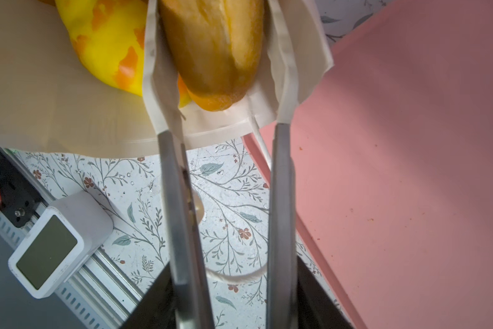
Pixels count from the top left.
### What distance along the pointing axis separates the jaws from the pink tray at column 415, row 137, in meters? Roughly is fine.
0.13

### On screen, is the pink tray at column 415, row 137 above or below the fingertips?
above

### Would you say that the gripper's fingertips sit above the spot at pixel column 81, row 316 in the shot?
yes

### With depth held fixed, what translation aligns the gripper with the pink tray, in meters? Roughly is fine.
0.18 right, 0.00 up

